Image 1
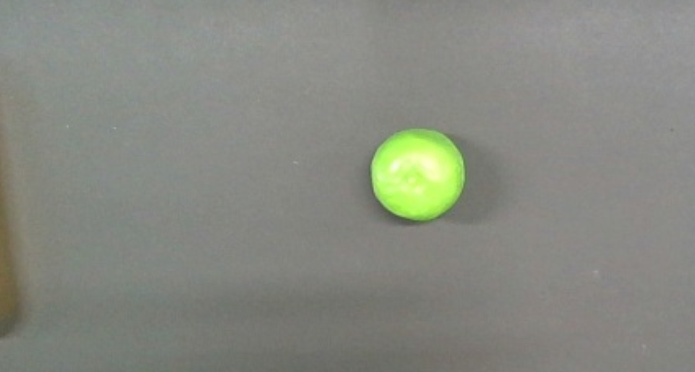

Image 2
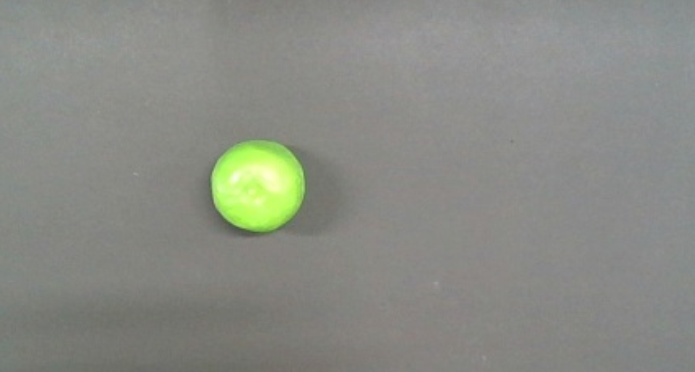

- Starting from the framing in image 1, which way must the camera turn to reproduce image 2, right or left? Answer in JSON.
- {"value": "right"}
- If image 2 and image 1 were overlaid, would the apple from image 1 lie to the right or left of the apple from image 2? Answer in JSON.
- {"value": "right"}
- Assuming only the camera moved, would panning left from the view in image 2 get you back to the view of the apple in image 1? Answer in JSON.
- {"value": "yes"}
